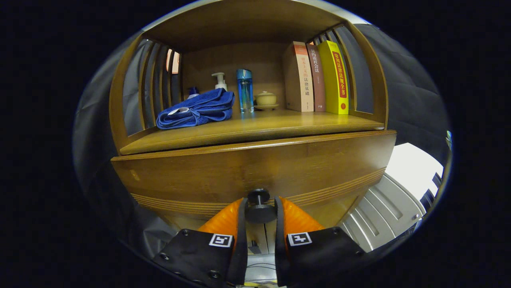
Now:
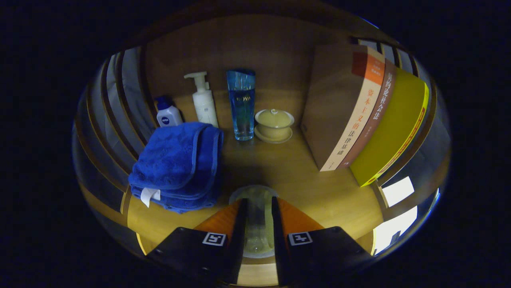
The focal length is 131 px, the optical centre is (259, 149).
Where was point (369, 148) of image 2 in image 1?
[327, 89]
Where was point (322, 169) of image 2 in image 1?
[303, 110]
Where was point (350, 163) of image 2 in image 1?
[324, 106]
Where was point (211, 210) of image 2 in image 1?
[220, 122]
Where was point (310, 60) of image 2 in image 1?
[281, 65]
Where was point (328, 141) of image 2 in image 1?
[298, 92]
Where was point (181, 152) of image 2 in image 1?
[211, 91]
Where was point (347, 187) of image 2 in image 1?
[327, 113]
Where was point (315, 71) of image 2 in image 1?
[284, 69]
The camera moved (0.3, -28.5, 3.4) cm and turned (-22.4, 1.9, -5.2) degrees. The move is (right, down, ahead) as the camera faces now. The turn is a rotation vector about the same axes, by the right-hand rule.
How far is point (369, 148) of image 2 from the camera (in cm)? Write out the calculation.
Same point in image 1: (327, 89)
Lens distortion: too large to triangulate
Depth by eye ≈ 18.4 cm
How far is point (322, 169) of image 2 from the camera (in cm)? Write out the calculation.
Same point in image 1: (303, 110)
Lens distortion: too large to triangulate
Depth by eye ≈ 24.0 cm
